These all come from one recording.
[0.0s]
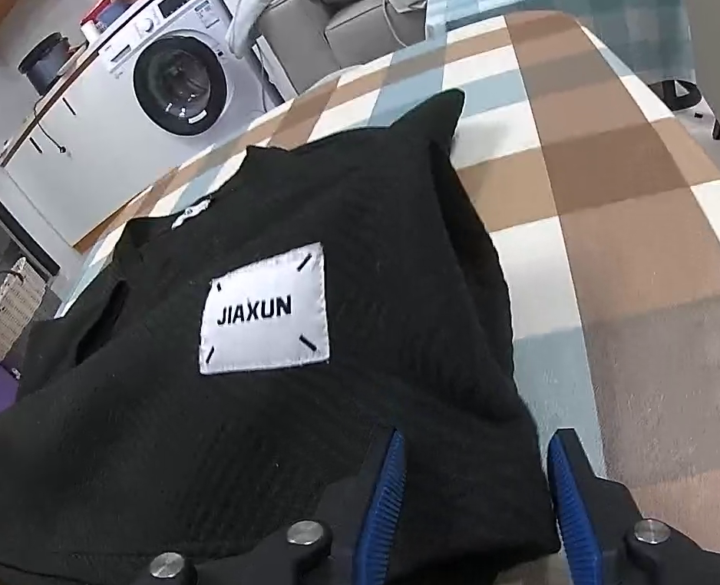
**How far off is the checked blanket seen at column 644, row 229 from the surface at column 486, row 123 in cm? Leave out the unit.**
14

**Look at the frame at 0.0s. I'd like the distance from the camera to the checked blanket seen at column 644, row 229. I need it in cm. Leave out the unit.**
16

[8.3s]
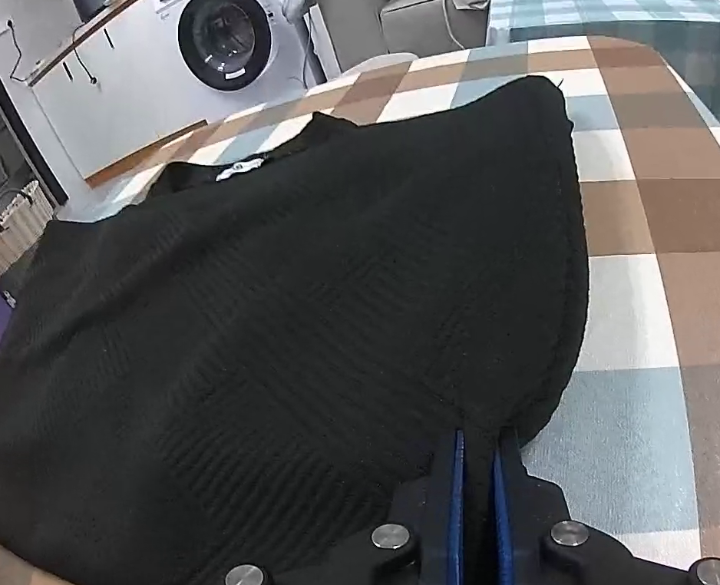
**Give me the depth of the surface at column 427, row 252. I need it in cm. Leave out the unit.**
21

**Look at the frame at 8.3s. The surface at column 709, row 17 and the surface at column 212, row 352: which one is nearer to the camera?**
surface at column 212, row 352

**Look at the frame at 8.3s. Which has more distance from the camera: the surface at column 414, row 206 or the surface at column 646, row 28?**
surface at column 646, row 28

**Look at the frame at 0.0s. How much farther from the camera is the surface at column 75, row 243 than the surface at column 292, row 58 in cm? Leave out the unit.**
108

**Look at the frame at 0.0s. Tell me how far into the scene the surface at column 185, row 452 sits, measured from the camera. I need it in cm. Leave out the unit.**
19

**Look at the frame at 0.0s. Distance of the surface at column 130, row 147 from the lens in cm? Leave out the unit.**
217

